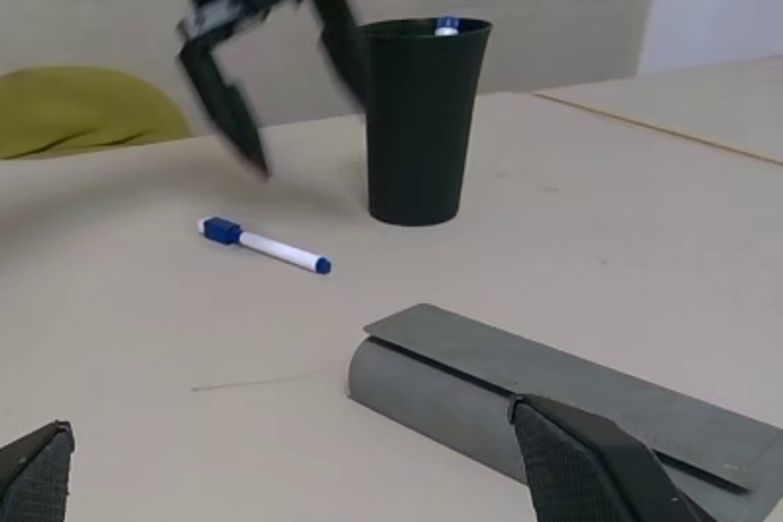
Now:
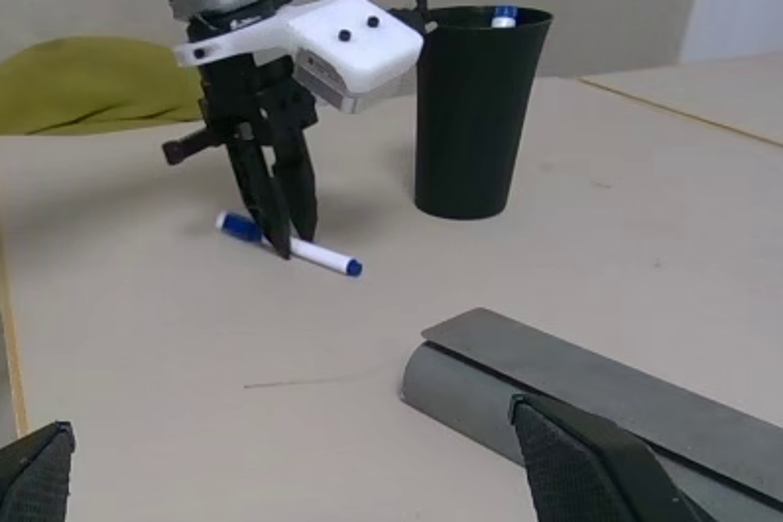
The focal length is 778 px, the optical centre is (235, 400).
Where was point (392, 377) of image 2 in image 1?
[339, 374]
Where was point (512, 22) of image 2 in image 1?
[454, 31]
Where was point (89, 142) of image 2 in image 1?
[51, 166]
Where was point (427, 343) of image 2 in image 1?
[371, 338]
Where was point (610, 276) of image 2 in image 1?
[558, 274]
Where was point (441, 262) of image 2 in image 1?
[393, 267]
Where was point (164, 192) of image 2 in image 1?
[123, 209]
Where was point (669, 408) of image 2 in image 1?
[606, 390]
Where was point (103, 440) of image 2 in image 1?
hidden
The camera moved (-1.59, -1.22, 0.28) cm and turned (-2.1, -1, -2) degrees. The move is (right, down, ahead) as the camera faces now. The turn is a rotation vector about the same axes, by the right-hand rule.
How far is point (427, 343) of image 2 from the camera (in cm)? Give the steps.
Same point in image 1: (371, 338)
Lens distortion: small
Without the rotation = (371, 338) rotated by (2.1, 1, 2) degrees = (388, 314)
Parallax in x = 388 − 427 = -39 px
Pixels from centre = 388 − 235 = 153 px
Depth = (focal length × move right − pixels from centre × move ahead) ÷ parallax = (778 × (-1.59) − 153 × 0.28) ÷ (-39) = (-1237.02 − 42.84) ÷ (-39) = -1279.86 ÷ (-39) = 32.8 cm
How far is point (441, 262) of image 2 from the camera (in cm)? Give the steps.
Same point in image 1: (393, 267)
Lens distortion: small
Without the rotation = (393, 267) rotated by (2.1, 1, 2) degrees = (413, 243)
Parallax in x = 413 − 441 = -28 px
Pixels from centre = 413 − 235 = 178 px
Depth = (focal length × move right − pixels from centre × move ahead) ÷ parallax = (778 × (-1.59) − 178 × 0.28) ÷ (-28) = (-1237.02 − 49.84) ÷ (-28) = -1286.86 ÷ (-28) = 46.0 cm
